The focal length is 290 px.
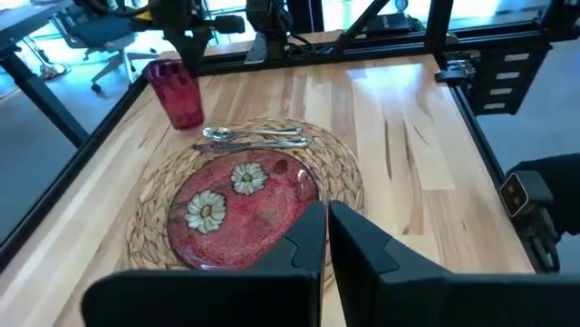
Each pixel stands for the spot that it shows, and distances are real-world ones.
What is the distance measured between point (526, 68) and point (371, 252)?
2.610ft

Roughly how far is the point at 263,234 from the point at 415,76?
491mm

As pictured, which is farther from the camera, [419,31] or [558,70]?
[558,70]

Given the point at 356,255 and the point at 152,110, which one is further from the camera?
the point at 152,110

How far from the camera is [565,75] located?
1594mm

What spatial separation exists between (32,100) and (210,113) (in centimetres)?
118.1

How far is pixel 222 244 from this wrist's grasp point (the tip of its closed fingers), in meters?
0.32

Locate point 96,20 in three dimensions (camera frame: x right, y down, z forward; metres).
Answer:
(-1.604, -1.190, 2.375)

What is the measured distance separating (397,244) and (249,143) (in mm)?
500

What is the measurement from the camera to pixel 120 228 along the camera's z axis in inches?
18.59

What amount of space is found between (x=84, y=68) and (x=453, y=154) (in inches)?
149.36

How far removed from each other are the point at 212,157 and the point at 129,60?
2.89m

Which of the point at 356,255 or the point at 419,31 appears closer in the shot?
the point at 356,255

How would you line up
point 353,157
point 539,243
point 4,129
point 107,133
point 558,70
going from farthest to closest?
point 4,129 → point 558,70 → point 107,133 → point 353,157 → point 539,243

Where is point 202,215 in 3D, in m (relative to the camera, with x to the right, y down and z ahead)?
(-0.135, 0.074, 0.441)

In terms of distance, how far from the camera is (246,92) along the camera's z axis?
2.313 ft

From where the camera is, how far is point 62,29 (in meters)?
2.35

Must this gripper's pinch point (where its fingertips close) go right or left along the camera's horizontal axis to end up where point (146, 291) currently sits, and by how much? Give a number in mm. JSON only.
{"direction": "left", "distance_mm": 27}

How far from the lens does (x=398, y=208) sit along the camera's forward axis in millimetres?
425

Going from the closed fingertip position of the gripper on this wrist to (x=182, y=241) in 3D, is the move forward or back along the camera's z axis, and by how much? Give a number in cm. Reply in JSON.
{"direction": "forward", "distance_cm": 29.6}

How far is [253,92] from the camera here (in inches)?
27.57

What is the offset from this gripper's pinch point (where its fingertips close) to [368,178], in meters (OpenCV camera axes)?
(0.111, 0.001, 0.362)

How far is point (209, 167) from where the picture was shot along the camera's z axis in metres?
0.49

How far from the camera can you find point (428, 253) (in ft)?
1.23

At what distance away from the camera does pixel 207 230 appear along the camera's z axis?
1.383ft

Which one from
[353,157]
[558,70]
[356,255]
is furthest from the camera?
[558,70]

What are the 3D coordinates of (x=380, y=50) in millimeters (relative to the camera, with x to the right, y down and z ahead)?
(211, -279, 705)
